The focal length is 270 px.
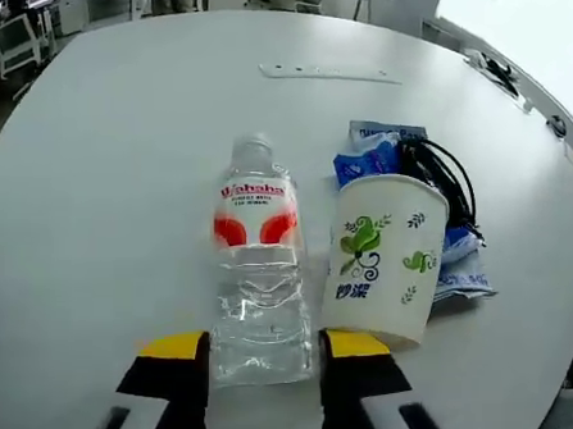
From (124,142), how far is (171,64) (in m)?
0.218

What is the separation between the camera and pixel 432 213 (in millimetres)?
128

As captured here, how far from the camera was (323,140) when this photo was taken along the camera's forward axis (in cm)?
28.5

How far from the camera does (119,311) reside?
144 millimetres

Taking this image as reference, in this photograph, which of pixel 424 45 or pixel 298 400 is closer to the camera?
pixel 298 400

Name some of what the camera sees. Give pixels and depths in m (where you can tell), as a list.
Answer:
- blue packet [374, 151]: 0.233 m
- round white table [101, 164]: 0.216 m
- coiled black cable [437, 173]
- thin pale strip [332, 72]: 0.419 m
- white paper cup [383, 261]: 0.123 m
- clear water bottle [259, 281]

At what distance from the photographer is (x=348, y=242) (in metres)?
0.132

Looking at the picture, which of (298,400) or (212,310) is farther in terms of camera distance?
(212,310)

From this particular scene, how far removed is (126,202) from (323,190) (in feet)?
0.561

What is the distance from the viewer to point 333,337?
9.5 centimetres

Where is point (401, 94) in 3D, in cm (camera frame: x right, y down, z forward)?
(21.3, -21.7, 42.5)

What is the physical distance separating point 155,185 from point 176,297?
0.341ft

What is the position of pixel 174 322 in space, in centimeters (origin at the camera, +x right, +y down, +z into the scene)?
(-6.9, 6.8, 14.9)

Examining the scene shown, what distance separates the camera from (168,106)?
28.7 centimetres

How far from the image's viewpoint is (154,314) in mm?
149

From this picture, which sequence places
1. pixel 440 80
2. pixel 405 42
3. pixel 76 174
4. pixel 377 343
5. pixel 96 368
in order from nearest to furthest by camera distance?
pixel 377 343 → pixel 96 368 → pixel 76 174 → pixel 440 80 → pixel 405 42

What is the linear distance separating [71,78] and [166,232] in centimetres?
42.2

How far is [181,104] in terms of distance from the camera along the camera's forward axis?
0.292 metres
